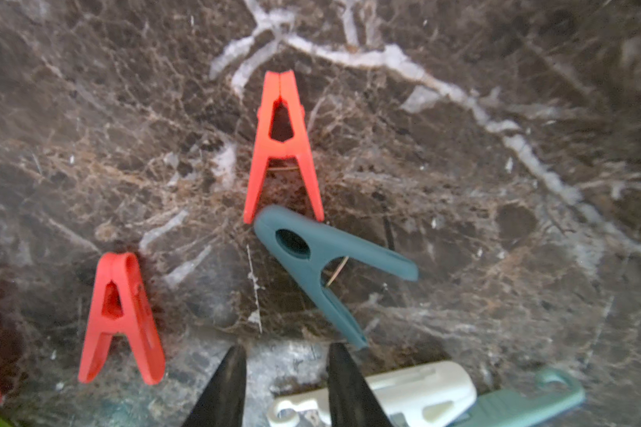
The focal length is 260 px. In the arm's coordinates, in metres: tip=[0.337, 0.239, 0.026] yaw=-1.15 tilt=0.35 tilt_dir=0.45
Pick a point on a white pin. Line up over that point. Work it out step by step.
White pin: at (423, 395)
Spot straight below the gripper: (287, 338)
Offset right in the picture ≈ 0.051 m
Offset up in the picture ≈ -0.014 m
Picture right, in the arm's axes = (cos(yaw), sin(yaw)) = (cos(-1.15), sin(-1.15)) = (0.408, -0.913)
Picture up, in the arm's axes = (-sin(yaw), cos(yaw)) = (0.913, 0.408)
Move = offset right × picture right + offset up × picture up = 0.051 × (0.408, -0.913) + (-0.014) × (0.913, 0.408) = (0.008, -0.052) m
New position = tip + move = (0.337, 0.239) + (0.008, -0.052) = (0.345, 0.187) m
Distance to move = √(0.008² + (-0.052)²) = 0.053 m
Lined up before moving (within 0.02 m)? 0.053 ≥ 0.02, so no
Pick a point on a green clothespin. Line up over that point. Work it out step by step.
Green clothespin: at (502, 413)
Spot straight below the gripper: (287, 338)
Offset right in the picture ≈ 0.085 m
Offset up in the picture ≈ -0.024 m
Picture right, in the arm's axes = (cos(yaw), sin(yaw)) = (cos(-1.15), sin(-1.15)) = (0.408, -0.913)
Picture up, in the arm's axes = (-sin(yaw), cos(yaw)) = (0.913, 0.408)
Move = offset right × picture right + offset up × picture up = 0.085 × (0.408, -0.913) + (-0.024) × (0.913, 0.408) = (0.013, -0.087) m
New position = tip + move = (0.337, 0.239) + (0.013, -0.087) = (0.350, 0.152) m
Distance to move = √(0.013² + (-0.087)²) = 0.088 m
Lined up before moving (within 0.02 m)? 0.088 ≥ 0.02, so no
